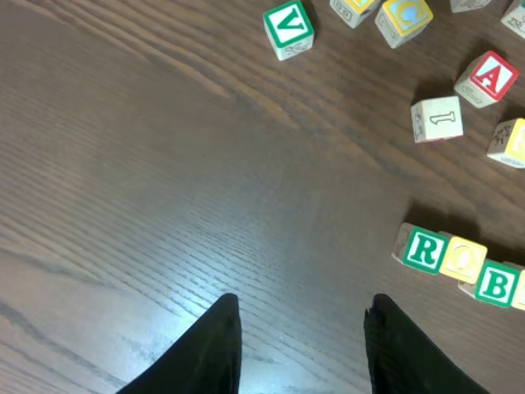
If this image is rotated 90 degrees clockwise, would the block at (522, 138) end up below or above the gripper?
Below
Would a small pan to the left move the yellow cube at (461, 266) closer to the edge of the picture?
Yes
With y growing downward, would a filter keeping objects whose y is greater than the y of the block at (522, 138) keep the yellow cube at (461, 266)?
Yes
